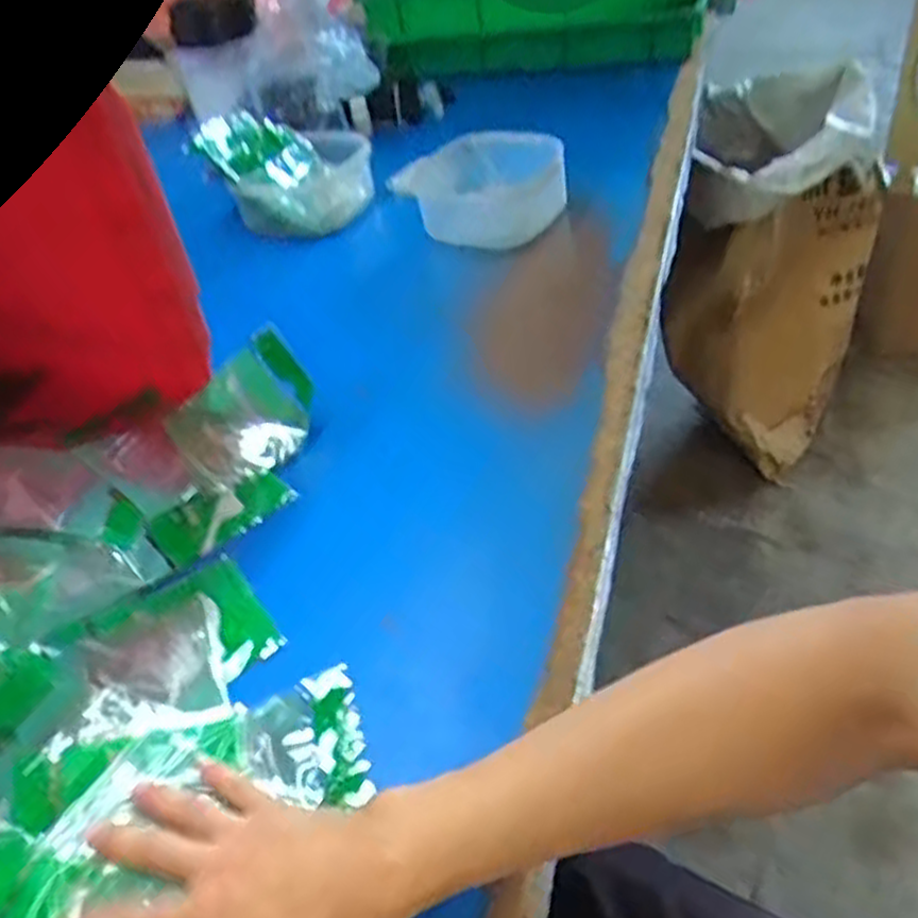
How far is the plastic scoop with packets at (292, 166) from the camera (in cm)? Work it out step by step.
Endpoints: (191, 147), (374, 184)
Real span ≈ 25.5 cm
Span in pixels = √((374 - 191)² + (184 - 147)²) = 187 px
Focal length ≈ 820 px
Depth = focal length · real span / span in pixels = 820 · 25.5 / 187 = 111.8 cm
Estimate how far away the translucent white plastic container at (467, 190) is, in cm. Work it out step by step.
Endpoints: (388, 188), (566, 188)
Real span ≈ 23.2 cm
Span in pixels = 566 - 388 = 178 px
Depth = focal length · real span / span in pixels = 820 · 23.2 / 178 = 106.9 cm
